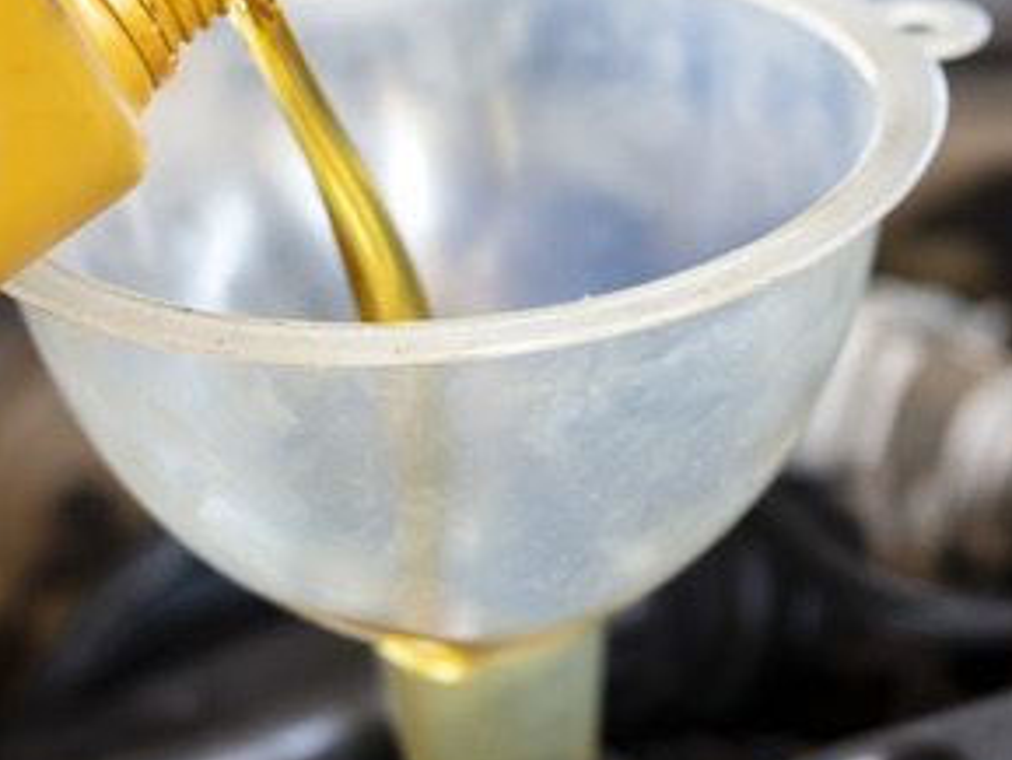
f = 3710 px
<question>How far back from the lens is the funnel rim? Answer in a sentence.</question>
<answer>It's 550 mm away.</answer>
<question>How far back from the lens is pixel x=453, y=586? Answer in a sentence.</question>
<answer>It's 588 mm away.</answer>
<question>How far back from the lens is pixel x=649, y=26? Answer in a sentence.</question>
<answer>It's 661 mm away.</answer>
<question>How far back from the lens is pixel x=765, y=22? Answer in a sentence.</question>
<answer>It's 647 mm away.</answer>
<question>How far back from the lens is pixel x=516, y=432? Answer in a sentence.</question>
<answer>It's 560 mm away.</answer>
